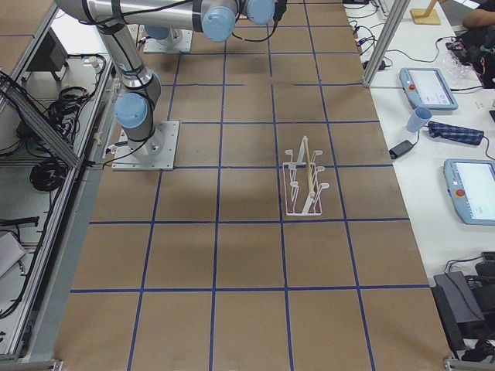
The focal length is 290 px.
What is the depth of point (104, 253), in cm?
100.4
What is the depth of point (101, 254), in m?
1.00
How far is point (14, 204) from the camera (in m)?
1.82
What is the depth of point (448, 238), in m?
1.10
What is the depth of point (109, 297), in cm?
93.3
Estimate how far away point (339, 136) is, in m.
1.25
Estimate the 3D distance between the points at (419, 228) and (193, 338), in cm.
92.7
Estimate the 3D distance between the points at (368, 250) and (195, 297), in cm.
61.5
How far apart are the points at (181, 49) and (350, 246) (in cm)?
129.2
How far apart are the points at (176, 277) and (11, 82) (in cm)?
132.9
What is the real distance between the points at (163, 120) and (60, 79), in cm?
170.4
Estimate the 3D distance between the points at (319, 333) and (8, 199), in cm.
204.7
